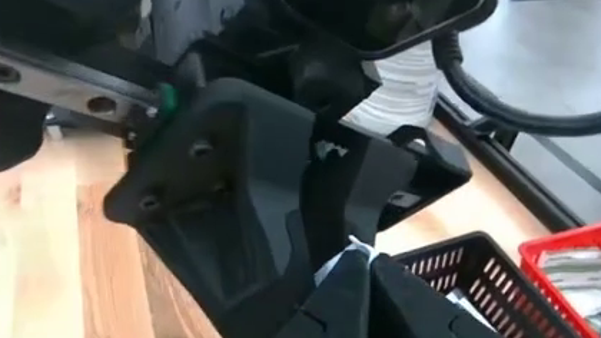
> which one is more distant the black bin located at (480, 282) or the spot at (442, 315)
black bin located at (480, 282)
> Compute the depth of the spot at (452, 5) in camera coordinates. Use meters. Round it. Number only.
0.13
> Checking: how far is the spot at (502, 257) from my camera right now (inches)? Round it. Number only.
13
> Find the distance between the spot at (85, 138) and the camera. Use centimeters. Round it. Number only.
48
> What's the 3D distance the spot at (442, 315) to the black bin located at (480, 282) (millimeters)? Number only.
301
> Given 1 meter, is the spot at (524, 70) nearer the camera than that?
No
